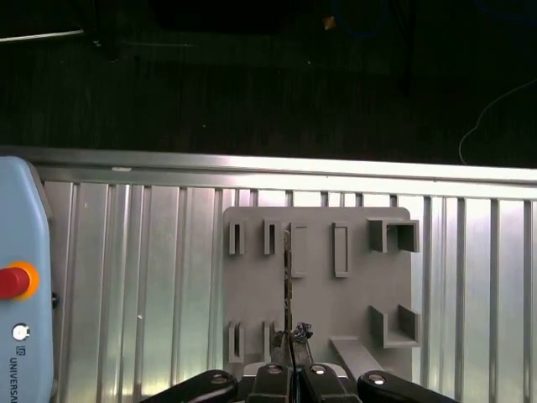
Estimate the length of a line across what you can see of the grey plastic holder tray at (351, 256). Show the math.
Actual span ≈ 20.6 cm
Opposite edges: (223, 293), (410, 293)
Apparent span = 410 - 223 = 187 px
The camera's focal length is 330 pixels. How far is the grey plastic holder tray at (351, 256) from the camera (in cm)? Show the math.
Depth = focal length · actual span / apparent span = 330 · 20.6 / 187 = 36.4 cm
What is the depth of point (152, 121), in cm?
113.3
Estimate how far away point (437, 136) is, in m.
1.173
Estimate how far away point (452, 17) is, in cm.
120.0
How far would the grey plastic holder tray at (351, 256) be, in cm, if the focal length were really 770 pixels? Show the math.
Depth = focal length · actual span / apparent span = 770 · 20.6 / 187 = 84.8 cm
